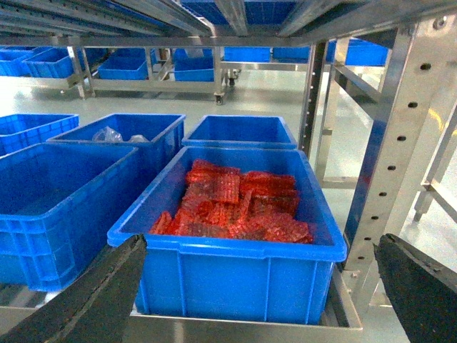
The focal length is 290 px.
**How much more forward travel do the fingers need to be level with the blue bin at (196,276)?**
About 22.7 cm.

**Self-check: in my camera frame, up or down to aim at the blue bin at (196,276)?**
Down.

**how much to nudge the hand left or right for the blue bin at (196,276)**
Left by 7.0 cm.

